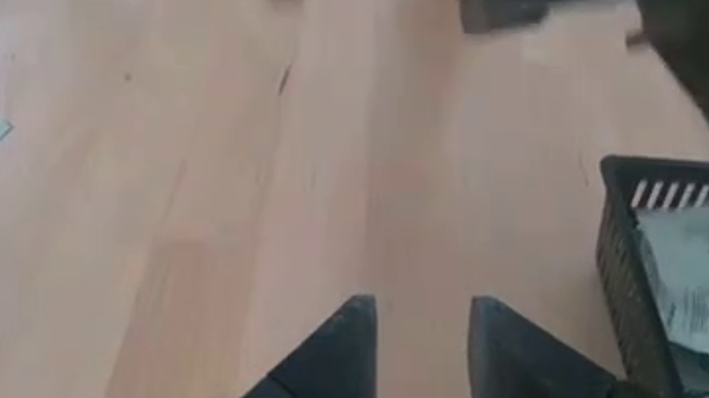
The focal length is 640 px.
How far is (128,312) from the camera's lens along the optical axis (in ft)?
0.853

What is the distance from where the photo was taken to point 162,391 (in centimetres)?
23.7

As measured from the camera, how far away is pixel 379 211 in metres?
0.307

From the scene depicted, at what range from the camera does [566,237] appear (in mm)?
302

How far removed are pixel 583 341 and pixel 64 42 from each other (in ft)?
1.094

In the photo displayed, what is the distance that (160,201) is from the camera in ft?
0.992

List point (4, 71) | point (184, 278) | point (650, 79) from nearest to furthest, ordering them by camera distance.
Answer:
1. point (184, 278)
2. point (4, 71)
3. point (650, 79)

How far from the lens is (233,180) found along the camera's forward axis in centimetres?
31.6

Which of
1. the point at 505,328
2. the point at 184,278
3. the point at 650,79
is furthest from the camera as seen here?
the point at 650,79

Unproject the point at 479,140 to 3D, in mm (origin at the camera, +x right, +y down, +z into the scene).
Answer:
(68, -31, 347)

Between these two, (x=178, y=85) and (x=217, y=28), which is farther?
(x=217, y=28)

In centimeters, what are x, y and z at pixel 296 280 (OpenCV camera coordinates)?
(-2.5, 3.6, 27.6)

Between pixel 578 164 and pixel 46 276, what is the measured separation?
265mm

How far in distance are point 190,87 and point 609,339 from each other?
0.255 meters

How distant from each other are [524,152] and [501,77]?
0.066 m

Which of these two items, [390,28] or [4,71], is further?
[390,28]

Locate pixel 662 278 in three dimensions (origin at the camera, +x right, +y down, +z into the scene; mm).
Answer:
(120, 31, 244)

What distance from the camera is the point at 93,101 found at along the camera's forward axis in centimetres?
35.0

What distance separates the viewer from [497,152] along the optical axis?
1.121 feet

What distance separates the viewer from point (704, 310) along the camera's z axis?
0.743ft

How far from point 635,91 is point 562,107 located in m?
0.053

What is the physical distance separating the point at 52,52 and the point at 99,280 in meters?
0.176

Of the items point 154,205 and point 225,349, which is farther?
point 154,205
